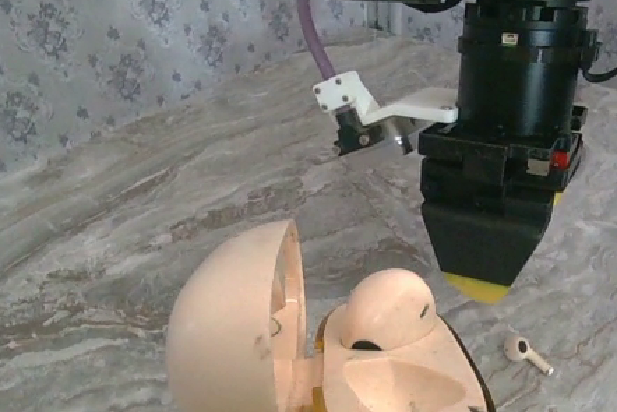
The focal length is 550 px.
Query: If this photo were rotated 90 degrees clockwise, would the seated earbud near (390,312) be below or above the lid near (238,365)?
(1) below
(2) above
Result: (1)
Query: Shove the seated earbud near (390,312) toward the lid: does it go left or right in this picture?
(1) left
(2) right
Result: (1)
